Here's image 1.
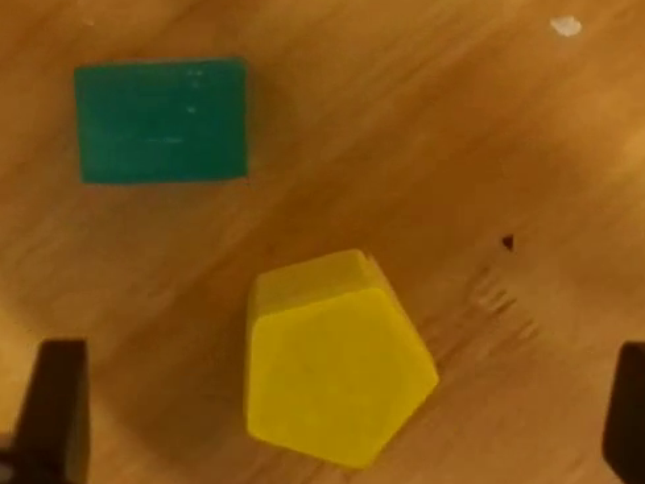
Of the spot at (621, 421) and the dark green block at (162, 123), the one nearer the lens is the spot at (621, 421).
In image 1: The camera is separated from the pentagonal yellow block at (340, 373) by 7.7 inches.
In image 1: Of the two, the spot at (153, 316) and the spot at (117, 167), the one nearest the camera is the spot at (117, 167).
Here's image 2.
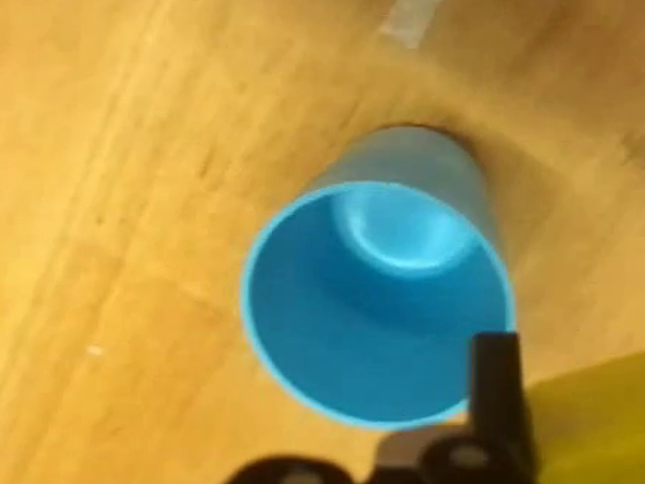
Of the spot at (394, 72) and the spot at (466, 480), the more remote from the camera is the spot at (394, 72).
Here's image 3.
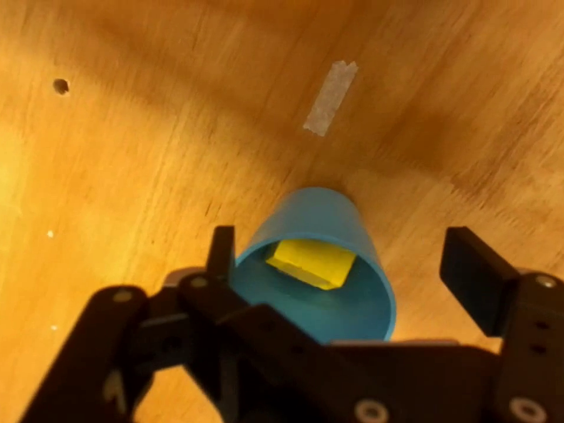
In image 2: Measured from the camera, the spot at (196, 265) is 16.1 inches away.
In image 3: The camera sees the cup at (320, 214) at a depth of 7.9 inches.
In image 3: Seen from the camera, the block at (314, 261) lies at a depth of 8.8 inches.
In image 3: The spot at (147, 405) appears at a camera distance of 14.1 inches.
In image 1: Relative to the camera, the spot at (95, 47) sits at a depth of 8.7 inches.
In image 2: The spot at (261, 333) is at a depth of 12.4 inches.
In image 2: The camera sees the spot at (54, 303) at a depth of 16.9 inches.
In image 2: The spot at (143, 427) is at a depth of 17.5 inches.
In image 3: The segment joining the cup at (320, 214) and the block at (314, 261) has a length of 1.3 inches.
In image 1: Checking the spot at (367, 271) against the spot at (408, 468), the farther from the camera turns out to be the spot at (408, 468).
